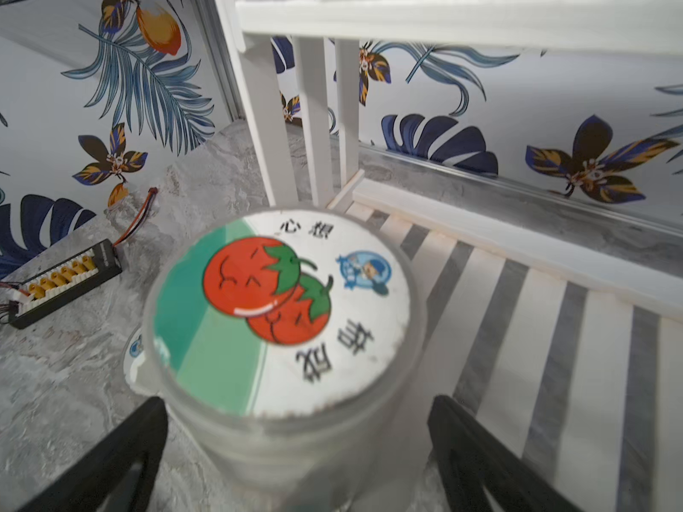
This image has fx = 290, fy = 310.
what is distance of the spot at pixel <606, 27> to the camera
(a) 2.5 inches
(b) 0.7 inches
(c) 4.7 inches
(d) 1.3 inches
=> (a) 2.5 inches
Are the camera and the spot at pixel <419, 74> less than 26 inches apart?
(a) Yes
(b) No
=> (a) Yes
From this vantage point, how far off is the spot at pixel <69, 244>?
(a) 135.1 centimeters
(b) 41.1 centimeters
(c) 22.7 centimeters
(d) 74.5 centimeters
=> (b) 41.1 centimeters
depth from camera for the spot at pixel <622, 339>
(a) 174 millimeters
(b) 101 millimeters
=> (a) 174 millimeters
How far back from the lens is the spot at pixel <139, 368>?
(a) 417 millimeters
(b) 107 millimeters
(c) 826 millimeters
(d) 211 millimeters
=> (d) 211 millimeters
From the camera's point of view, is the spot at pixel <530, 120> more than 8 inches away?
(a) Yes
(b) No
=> (a) Yes
